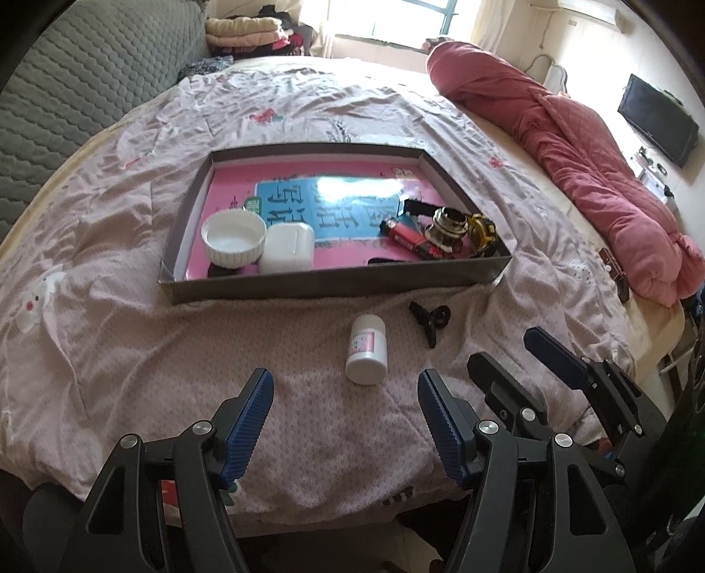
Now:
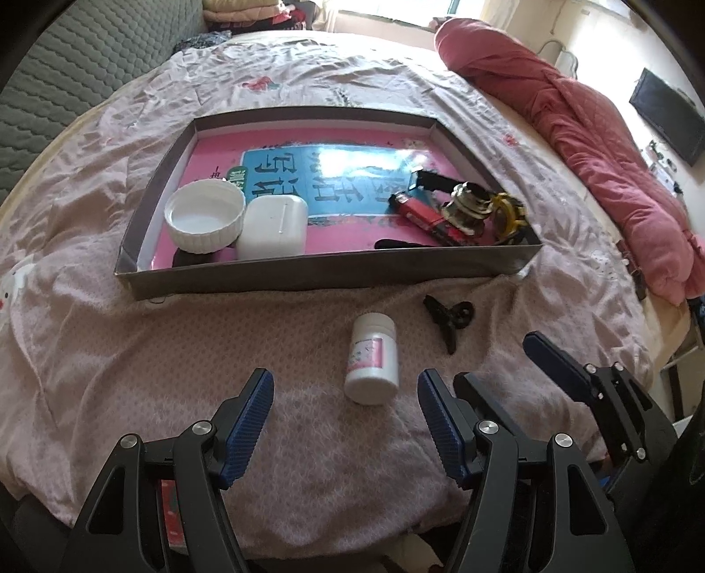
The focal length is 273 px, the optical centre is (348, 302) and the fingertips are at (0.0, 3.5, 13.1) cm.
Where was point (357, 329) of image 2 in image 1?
[355, 328]
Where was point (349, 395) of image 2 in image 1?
[349, 377]
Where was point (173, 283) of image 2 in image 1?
[208, 290]
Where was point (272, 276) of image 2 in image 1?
[288, 286]
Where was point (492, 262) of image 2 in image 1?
[469, 273]
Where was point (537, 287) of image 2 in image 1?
[509, 293]
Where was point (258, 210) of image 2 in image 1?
[275, 235]
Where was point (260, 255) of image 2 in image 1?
[278, 270]
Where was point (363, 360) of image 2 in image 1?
[359, 347]
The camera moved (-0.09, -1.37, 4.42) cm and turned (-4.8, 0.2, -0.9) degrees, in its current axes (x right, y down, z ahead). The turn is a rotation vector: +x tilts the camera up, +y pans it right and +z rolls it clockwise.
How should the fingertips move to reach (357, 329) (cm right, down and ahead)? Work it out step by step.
Match in image 1: (355, 328)
Lens distortion: small
With the camera's turn undone = (355, 328) rotated by (4.8, -0.2, 0.9) degrees = (354, 305)
Disparity in y = 305 − 329 = -24 px
Pixels from centre = 305 − 302 = 3 px
Depth = (focal length × move down − pixels from centre × move ahead) / disparity = (273 × (-1.37) − 3 × 4.42) / (-24) = (-374.01 − 13.26) / (-24) = -387.27 / (-24) = 16.1 cm
Right of the camera = (x − centre x) × depth / focal length = (357 − 348) × 16.1 / 273 = 0.5 cm
Down from the camera = (y − centre y) × depth / focal length = (329 − 302) × 16.1 / 273 = 1.6 cm
Offset = (right, down, depth) − fingertips = (0.5, 1.6, 16.1) − (0.0, 3.5, 13.1) = (0.5, -1.9, 3.0) cm
Between the fingers? no
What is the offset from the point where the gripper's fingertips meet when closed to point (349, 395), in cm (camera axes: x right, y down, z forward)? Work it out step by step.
Match in image 1: (349, 377)
Lens distortion: small
With the camera's turn undone = (349, 377) rotated by (4.8, -0.2, 0.9) degrees = (347, 353)
Disparity in y = 353 − 395 = -42 px
Pixels from centre = 353 − 302 = 51 px
Depth = (focal length × move down − pixels from centre × move ahead) / disparity = (273 × (-1.37) − 51 × 4.42) / (-42) = (-374.01 − 225.42) / (-42) = -599.43 / (-42) = 14.3 cm
Right of the camera ≈ 0.1 cm
Down from the camera ≈ 5.1 cm
Offset = (right, down, depth) − fingertips = (0.1, 5.1, 14.3) − (0.0, 3.5, 13.1) = (0.1, 1.6, 1.2) cm
Between the fingers? no
